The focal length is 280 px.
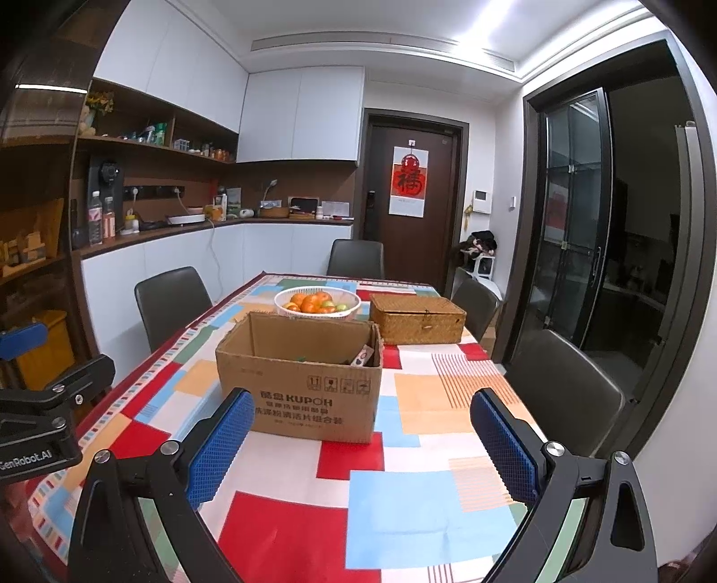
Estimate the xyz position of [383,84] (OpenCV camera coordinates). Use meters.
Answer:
(0.188, -2.032, 1.877)

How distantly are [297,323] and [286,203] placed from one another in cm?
208.3

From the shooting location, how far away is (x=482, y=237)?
218.7 cm

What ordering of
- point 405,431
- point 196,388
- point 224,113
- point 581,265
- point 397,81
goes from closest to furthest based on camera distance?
1. point 405,431
2. point 196,388
3. point 581,265
4. point 224,113
5. point 397,81

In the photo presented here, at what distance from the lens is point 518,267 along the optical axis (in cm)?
178.8

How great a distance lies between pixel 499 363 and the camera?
2.07 metres

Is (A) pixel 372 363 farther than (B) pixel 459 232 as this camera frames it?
No

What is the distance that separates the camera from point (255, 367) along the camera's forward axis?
0.34 m

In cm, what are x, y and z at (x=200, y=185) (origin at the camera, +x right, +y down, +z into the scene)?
(-134.8, -103.1, 184.4)

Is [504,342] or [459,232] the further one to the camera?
[459,232]

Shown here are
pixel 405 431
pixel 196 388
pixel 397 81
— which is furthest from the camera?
pixel 397 81

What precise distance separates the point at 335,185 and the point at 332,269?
85.5 centimetres

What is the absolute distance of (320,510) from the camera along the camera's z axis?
0.27m

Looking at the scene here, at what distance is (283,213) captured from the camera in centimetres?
210.3

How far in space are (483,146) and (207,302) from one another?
2501 mm

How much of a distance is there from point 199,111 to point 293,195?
1149 mm

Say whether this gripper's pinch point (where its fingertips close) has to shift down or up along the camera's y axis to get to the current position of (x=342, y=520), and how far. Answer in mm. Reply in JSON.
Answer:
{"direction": "down", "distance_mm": 217}

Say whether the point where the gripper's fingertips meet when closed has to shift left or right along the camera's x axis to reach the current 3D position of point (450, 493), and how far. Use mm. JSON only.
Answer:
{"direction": "right", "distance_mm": 118}

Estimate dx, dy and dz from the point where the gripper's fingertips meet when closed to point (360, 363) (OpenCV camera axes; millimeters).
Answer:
(-4, 52, 316)

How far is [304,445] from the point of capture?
0.38 metres

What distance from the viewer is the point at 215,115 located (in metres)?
1.37

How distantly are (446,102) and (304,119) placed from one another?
50.76 inches

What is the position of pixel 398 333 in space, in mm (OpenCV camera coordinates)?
(93, 62, 709)

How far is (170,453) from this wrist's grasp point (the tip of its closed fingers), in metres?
0.09

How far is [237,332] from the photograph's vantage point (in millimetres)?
411

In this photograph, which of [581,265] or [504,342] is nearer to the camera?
[581,265]

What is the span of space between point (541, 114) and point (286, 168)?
2150 millimetres
